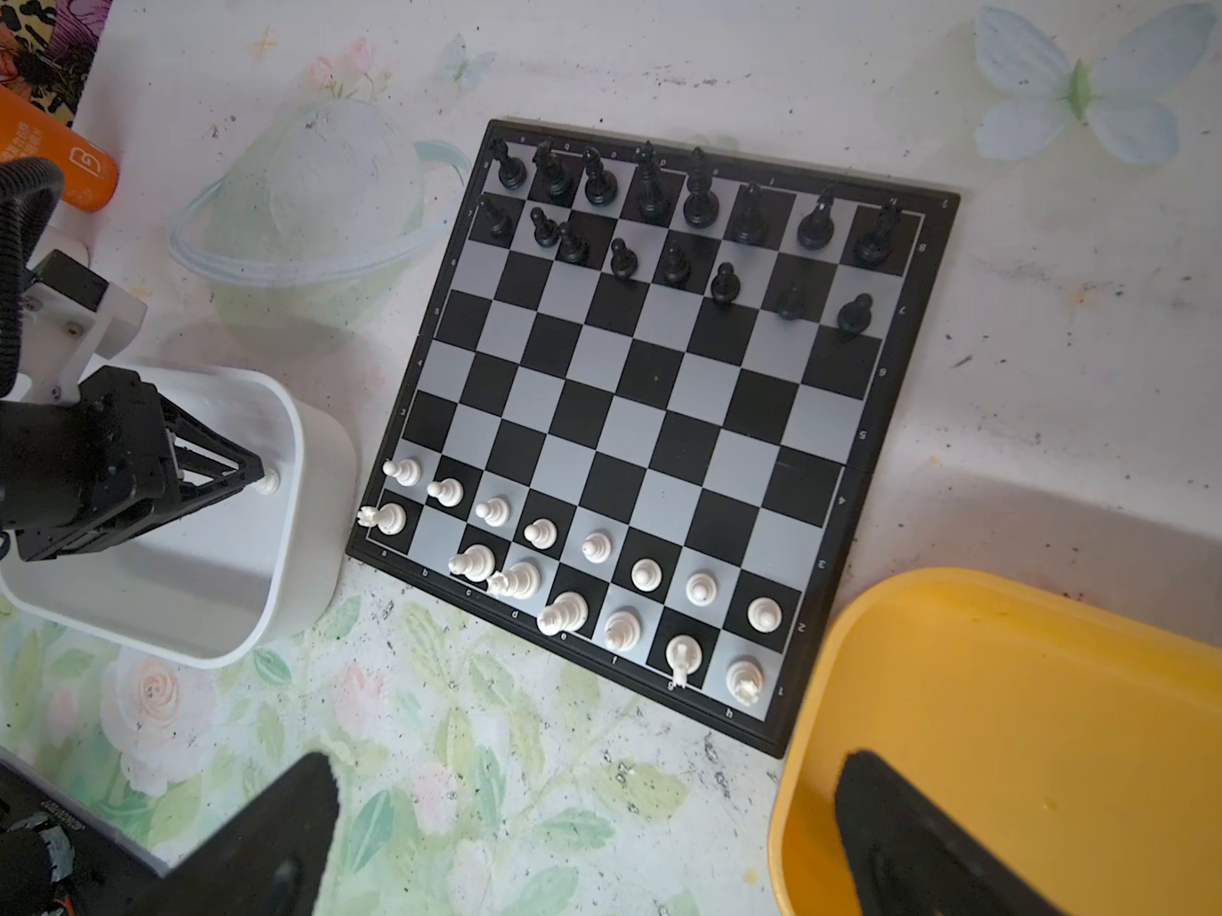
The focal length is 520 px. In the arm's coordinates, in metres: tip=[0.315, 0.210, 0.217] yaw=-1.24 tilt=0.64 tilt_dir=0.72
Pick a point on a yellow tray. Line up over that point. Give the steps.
Yellow tray: at (1130, 758)
Where the gripper would land: (681, 628)
Offset right in the picture: about 0.199 m
Offset up in the picture: about -0.049 m
Picture right, in the arm's axes = (cos(yaw), sin(yaw)) = (cos(-1.24), sin(-1.24)) = (0.325, -0.946)
Picture up, in the arm's axes = (-sin(yaw), cos(yaw)) = (0.946, 0.325)
Move = offset right * picture right + offset up * picture up = 0.199 * (0.325, -0.946) + (-0.049) * (0.946, 0.325) = (0.018, -0.204) m
Target = tip + move = (0.315, 0.210) + (0.018, -0.204) = (0.333, 0.006) m
Distance to move = sqrt(0.018^2 + (-0.204)^2) = 0.205 m
Lined up before moving (within 0.02 m)? 0.205 >= 0.02, so no
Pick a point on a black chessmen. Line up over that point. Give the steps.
Black chessmen: at (701, 208)
Where the gripper would land: (681, 628)
Offset right in the picture: about 0.017 m
Offset up in the picture: about 0.217 m
Picture right, in the arm's axes = (cos(yaw), sin(yaw)) = (cos(-1.24), sin(-1.24)) = (0.325, -0.946)
Picture up, in the arm's axes = (-sin(yaw), cos(yaw)) = (0.946, 0.325)
Move = offset right * picture right + offset up * picture up = 0.017 * (0.325, -0.946) + 0.217 * (0.946, 0.325) = (0.211, 0.054) m
Target = tip + move = (0.315, 0.210) + (0.211, 0.054) = (0.526, 0.264) m
Distance to move = sqrt(0.211^2 + 0.054^2) = 0.218 m
Lined up before moving (within 0.02 m)? 0.218 >= 0.02, so no
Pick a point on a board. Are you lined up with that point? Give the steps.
Board: at (655, 416)
Where the gripper would land: (681, 628)
Offset right in the picture: about -0.012 m
Offset up in the picture: about 0.109 m
Picture right, in the arm's axes = (cos(yaw), sin(yaw)) = (cos(-1.24), sin(-1.24)) = (0.325, -0.946)
Picture up, in the arm's axes = (-sin(yaw), cos(yaw)) = (0.946, 0.325)
Move = offset right * picture right + offset up * picture up = -0.012 * (0.325, -0.946) + 0.109 * (0.946, 0.325) = (0.099, 0.047) m
Target = tip + move = (0.315, 0.210) + (0.099, 0.047) = (0.414, 0.257) m
Distance to move = sqrt(0.099^2 + 0.047^2) = 0.110 m
Lined up (within 0.02 m)? 0.110 >= 0.02, so no
